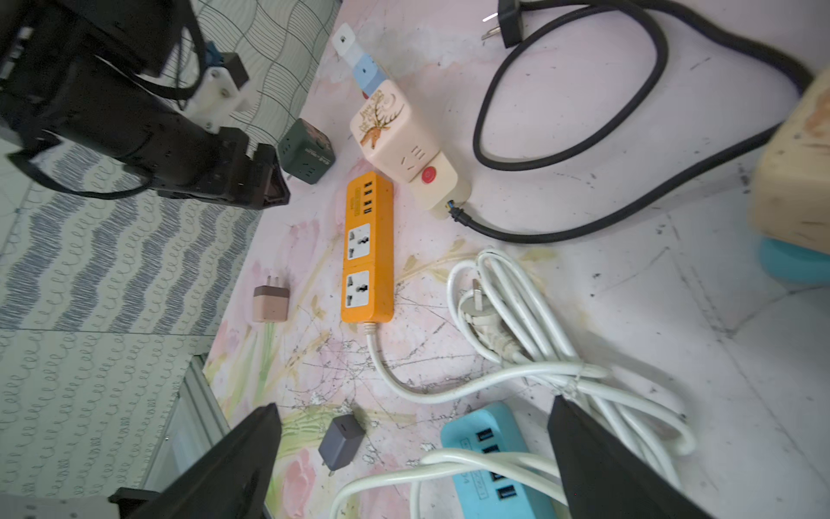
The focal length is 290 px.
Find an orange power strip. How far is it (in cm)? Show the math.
Pixel: (367, 305)
Edges: (367, 321), (369, 172)
Size in pixels = √((369 - 367)² + (321 - 172)²) = 149 px
Physical size ≈ 15.7 cm
Distance = focal length · physical size / size in pixels = 290 · 15.7 / 149 = 30.6 cm
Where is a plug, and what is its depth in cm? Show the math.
Pixel: (269, 294)
Edges: (270, 321), (271, 285)
Size in pixels = √((271 - 270)² + (321 - 285)²) = 36 px
Physical size ≈ 4.7 cm
Distance = focal length · physical size / size in pixels = 290 · 4.7 / 36 = 37.9 cm
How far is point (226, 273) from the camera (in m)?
0.567
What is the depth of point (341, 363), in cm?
33.8
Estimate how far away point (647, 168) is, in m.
0.208
